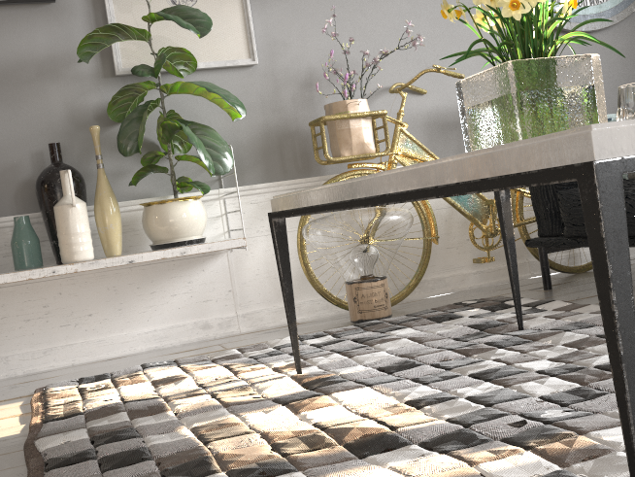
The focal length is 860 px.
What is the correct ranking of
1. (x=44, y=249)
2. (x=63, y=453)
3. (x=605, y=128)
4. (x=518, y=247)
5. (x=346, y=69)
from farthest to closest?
1. (x=518, y=247)
2. (x=346, y=69)
3. (x=44, y=249)
4. (x=63, y=453)
5. (x=605, y=128)

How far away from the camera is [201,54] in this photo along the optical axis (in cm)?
353

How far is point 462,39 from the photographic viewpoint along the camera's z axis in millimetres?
3916

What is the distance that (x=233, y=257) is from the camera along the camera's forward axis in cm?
358

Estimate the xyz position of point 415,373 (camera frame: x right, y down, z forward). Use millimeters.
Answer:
(244, 336, 2138)

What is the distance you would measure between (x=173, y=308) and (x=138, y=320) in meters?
0.14

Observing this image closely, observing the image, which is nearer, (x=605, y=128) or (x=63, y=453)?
(x=605, y=128)

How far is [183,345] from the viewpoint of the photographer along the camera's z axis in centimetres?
345

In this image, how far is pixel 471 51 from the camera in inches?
68.0

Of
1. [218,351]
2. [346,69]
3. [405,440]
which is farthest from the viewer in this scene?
[346,69]

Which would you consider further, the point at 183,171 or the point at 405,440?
the point at 183,171

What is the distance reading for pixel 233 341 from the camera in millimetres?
3338

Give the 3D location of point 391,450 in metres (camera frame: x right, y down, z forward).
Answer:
(0.13, 0.38, 1.53)

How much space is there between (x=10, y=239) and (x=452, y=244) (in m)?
1.86

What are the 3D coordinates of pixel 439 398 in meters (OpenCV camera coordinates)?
(0.26, 0.34, 1.83)

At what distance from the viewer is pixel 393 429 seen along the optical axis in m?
1.64

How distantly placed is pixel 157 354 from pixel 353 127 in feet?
3.85

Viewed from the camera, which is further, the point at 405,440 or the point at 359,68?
the point at 359,68

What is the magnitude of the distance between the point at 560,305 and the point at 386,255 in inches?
26.9

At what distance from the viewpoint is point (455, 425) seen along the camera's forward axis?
5.24ft

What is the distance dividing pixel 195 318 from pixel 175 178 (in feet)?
1.96

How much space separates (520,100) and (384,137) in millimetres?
2206

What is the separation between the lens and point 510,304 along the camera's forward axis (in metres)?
3.07
